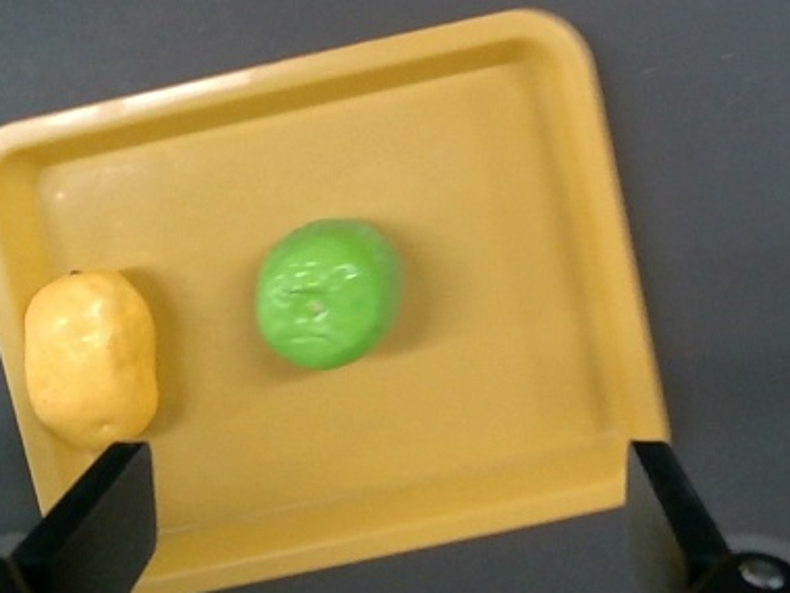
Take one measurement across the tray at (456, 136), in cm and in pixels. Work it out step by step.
Physical size ≈ 26.3 cm
Opposite edges: (263, 67), (372, 557)
Apparent size = √((372 - 263)² + (557 - 67)²) = 502 px
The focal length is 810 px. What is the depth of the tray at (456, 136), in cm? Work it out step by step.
Distance = focal length · physical size / apparent size = 810 · 26.3 / 502 = 42.4 cm
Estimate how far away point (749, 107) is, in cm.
43.5
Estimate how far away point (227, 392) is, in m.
0.44
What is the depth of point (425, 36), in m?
0.41
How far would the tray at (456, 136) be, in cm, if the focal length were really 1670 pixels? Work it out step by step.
Distance = focal length · physical size / apparent size = 1670 · 26.3 / 502 = 87.5 cm
